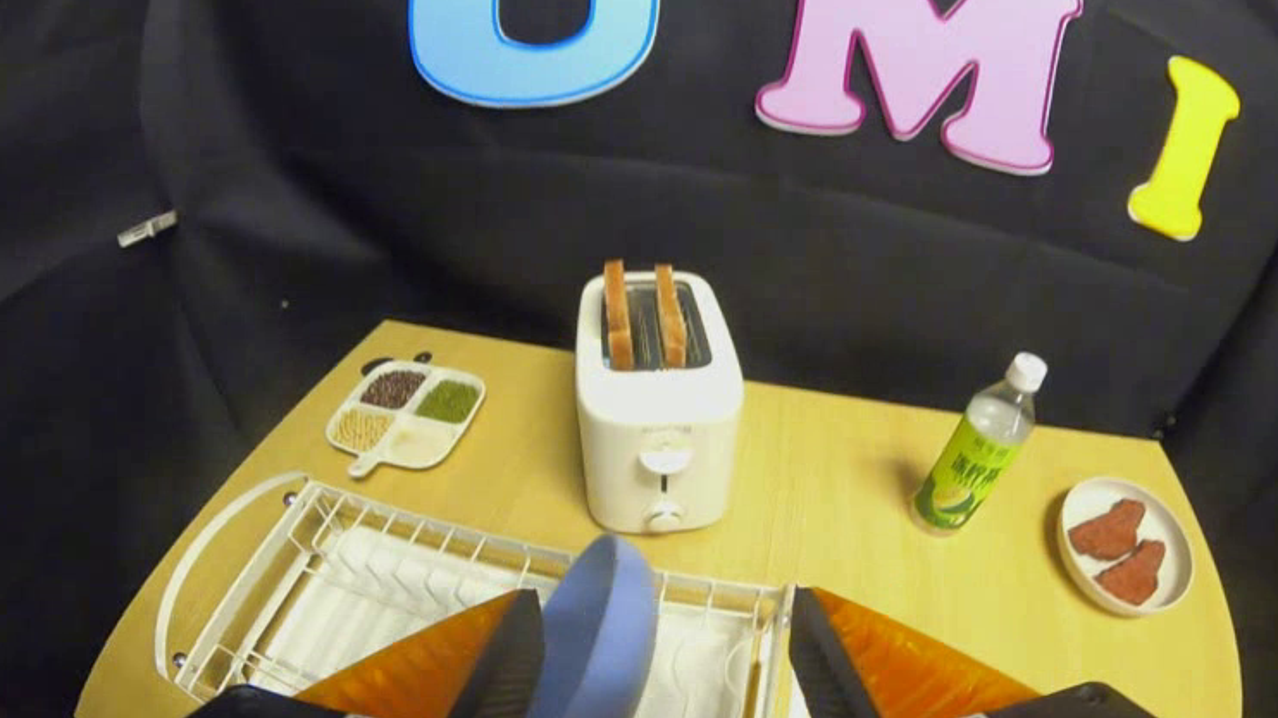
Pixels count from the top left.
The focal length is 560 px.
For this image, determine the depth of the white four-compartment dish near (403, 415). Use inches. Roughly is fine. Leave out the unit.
22
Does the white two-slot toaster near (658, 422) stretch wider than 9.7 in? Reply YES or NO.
NO.
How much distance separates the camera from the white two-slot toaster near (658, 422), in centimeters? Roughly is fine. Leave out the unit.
39
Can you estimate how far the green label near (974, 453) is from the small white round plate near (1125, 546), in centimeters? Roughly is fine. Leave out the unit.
27
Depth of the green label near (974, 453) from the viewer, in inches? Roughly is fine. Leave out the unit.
17
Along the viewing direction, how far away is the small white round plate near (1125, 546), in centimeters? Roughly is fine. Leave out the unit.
43
